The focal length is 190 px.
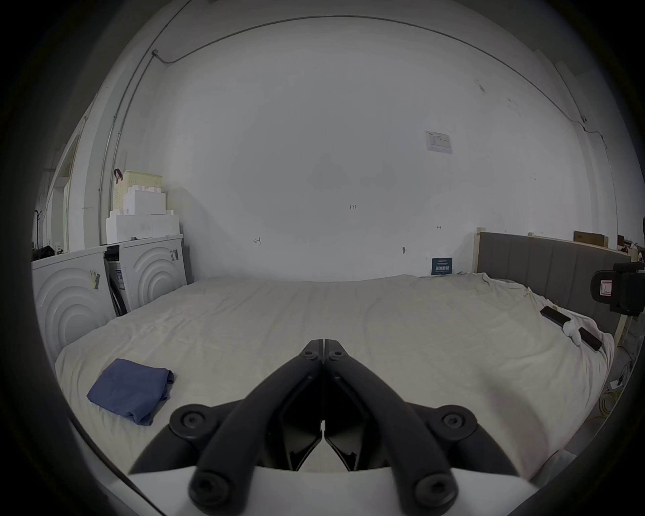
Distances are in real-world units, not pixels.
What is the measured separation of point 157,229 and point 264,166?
856mm

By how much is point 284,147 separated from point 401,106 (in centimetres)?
90.6

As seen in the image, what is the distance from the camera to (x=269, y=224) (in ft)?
3.997

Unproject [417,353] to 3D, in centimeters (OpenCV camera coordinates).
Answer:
(24.9, 25.1, 42.7)

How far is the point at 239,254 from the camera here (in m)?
1.263

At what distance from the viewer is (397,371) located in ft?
1.230

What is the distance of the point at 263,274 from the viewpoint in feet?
4.171

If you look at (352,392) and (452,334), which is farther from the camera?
(452,334)

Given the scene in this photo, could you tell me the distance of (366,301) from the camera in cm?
80.2

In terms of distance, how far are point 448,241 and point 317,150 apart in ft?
3.581

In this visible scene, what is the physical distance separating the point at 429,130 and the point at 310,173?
3.093 ft

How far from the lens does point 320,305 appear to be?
78.6cm

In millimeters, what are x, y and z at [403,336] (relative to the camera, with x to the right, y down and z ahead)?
(243, 235, 510)

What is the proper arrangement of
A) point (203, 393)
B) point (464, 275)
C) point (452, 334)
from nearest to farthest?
point (203, 393), point (452, 334), point (464, 275)

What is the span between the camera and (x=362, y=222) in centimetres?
117.9

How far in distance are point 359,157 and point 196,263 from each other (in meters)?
1.438

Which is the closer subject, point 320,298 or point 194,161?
point 320,298

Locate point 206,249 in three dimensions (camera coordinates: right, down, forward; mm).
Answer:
(-888, -73, 1275)

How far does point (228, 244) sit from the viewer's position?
1258mm

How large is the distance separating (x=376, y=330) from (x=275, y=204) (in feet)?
3.243

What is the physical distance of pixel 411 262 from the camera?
119.6cm

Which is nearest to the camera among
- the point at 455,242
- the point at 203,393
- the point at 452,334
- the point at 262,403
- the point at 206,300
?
the point at 262,403

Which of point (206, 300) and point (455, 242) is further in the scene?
point (455, 242)
